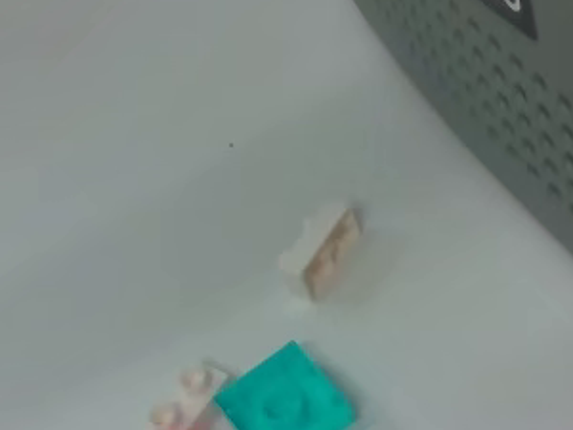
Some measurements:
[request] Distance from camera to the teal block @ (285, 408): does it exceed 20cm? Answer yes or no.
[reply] yes
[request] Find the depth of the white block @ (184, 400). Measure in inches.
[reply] About 14.2in from the camera.
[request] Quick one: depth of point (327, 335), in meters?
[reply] I'd estimate 0.372m.
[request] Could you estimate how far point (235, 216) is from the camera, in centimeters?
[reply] It's 41.8cm away.
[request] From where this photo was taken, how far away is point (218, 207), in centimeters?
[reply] Roughly 42.4cm.
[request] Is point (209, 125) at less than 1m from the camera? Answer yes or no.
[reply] yes
